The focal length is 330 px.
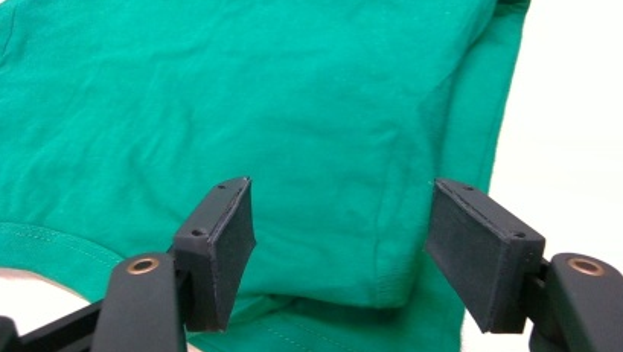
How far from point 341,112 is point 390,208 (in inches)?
2.26

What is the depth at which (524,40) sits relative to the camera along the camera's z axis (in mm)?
179

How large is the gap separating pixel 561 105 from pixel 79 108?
255mm

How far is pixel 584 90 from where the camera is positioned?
15.9 cm

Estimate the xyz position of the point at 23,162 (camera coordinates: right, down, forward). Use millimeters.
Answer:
(-155, -7, 176)

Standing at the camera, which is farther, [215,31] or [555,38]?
[215,31]

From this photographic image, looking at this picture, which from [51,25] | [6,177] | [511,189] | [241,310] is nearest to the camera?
[241,310]

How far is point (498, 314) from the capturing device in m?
0.065

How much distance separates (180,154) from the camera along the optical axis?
168mm

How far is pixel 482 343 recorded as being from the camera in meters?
0.111

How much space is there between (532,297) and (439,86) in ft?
0.431

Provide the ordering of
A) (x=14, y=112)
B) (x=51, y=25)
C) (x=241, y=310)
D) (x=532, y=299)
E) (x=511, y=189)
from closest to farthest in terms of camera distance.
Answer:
(x=532, y=299) < (x=241, y=310) < (x=511, y=189) < (x=14, y=112) < (x=51, y=25)

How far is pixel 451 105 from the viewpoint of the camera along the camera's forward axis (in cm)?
16.4

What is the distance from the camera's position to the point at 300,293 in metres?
0.110

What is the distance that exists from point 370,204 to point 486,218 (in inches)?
2.98

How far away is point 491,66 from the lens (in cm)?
17.3

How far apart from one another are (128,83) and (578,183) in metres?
0.235

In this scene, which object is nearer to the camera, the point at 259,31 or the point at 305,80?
the point at 305,80

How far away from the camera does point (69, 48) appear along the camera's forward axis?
0.709 feet

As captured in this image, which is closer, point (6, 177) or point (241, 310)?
point (241, 310)

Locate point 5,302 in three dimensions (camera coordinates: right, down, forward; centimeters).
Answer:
(-13.2, 5.4, 14.1)

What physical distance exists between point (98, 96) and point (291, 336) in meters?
0.174

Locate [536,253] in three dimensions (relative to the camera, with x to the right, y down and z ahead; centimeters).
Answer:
(4.3, 1.5, 6.2)
